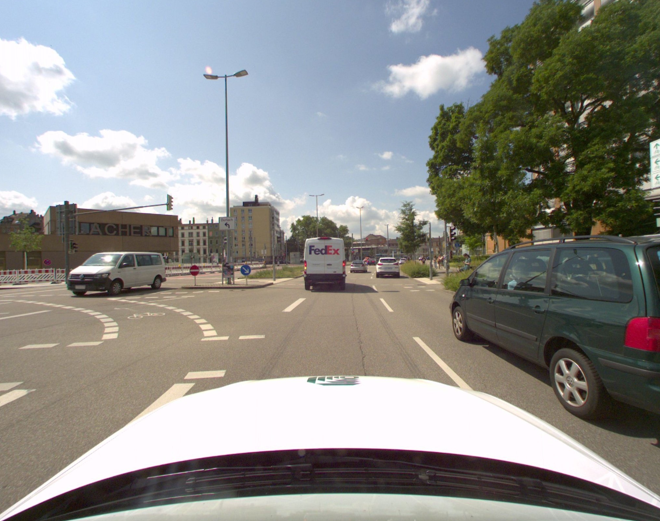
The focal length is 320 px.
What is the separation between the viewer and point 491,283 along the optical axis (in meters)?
5.02

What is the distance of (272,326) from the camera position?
7.18 metres

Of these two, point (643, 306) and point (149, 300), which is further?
point (149, 300)

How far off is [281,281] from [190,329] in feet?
47.4

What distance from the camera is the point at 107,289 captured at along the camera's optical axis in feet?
45.5

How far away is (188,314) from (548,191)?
22704 mm

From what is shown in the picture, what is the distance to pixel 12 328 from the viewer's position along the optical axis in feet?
23.4

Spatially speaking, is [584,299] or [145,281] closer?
[584,299]

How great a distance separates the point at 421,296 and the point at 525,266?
8729 mm

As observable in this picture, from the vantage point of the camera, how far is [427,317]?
8.17 metres

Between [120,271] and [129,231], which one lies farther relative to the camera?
[129,231]

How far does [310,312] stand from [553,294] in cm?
636

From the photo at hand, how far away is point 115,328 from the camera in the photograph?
7.05 metres

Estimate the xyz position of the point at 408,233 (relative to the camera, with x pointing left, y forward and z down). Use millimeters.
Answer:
(-7204, 29332, -2501)

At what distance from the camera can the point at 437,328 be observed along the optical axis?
6.86m

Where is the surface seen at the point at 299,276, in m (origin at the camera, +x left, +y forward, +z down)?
(2.57, 26.66, 1.29)

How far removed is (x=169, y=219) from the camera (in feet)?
135

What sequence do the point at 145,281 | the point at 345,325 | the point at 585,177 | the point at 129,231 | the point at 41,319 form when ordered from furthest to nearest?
the point at 129,231
the point at 585,177
the point at 145,281
the point at 41,319
the point at 345,325

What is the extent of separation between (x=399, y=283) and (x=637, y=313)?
56.4 feet

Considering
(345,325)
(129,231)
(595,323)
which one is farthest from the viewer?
(129,231)

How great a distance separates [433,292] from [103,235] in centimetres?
3798

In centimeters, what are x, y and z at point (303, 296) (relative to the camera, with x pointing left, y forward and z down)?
(110, 1296, 145)

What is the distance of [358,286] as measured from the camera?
17435 mm
